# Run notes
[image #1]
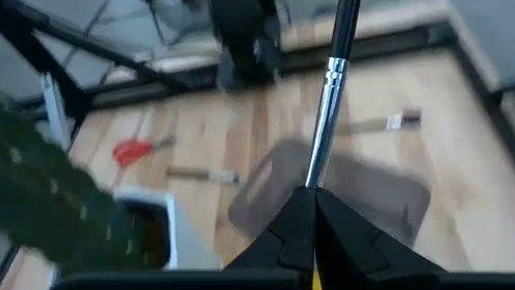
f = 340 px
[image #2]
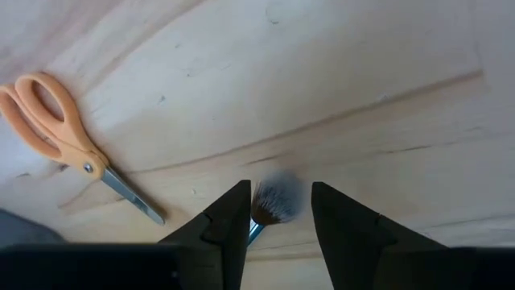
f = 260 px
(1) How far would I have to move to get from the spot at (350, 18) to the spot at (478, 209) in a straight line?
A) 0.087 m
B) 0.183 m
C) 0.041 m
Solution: A)
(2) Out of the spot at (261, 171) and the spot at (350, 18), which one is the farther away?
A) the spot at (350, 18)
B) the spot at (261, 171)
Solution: B)
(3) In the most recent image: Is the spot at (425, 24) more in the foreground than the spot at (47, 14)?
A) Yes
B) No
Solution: A)
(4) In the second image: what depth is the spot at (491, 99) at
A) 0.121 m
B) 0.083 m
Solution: B)
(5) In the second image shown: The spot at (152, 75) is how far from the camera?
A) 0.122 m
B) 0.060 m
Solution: A)
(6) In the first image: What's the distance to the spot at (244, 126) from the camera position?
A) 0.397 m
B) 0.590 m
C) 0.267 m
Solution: B)
